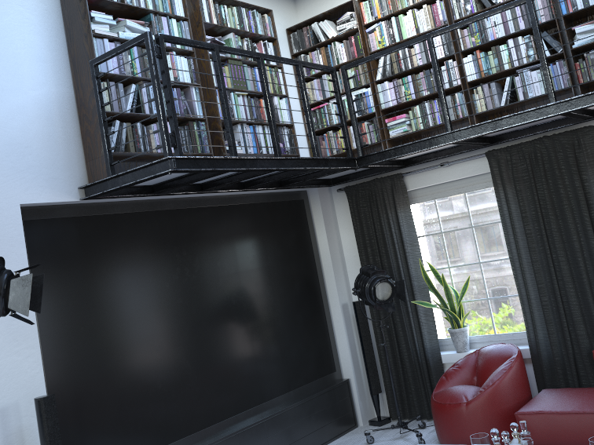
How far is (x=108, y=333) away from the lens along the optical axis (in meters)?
5.01

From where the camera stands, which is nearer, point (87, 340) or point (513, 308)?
point (87, 340)

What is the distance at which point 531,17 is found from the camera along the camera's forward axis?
5118mm

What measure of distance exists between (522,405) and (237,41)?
152 inches

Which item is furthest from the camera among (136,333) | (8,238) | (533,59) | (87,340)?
(533,59)

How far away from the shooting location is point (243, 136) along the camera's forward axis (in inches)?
237

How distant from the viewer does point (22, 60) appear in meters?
4.68

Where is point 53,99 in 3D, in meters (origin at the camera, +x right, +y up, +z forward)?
(-1.71, 0.87, 4.83)

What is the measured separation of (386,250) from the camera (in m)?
6.96

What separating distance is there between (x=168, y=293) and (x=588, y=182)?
356cm

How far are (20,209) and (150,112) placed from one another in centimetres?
123

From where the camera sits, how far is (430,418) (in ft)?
22.3

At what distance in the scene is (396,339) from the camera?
695 cm

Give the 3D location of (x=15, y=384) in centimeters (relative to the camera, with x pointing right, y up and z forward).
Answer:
(-172, -98, 428)

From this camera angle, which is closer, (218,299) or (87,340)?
(87,340)

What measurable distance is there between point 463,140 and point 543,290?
5.11 ft

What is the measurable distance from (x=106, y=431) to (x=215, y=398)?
1081 millimetres

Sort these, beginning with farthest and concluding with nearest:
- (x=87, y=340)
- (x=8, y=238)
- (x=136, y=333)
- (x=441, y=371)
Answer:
1. (x=441, y=371)
2. (x=136, y=333)
3. (x=87, y=340)
4. (x=8, y=238)

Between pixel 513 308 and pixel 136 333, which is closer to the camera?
pixel 136 333

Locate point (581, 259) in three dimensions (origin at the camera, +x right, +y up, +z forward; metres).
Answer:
(2.35, -0.30, 5.83)

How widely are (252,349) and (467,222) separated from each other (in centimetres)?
236

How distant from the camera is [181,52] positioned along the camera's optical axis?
5.58 m

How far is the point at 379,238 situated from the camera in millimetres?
6958
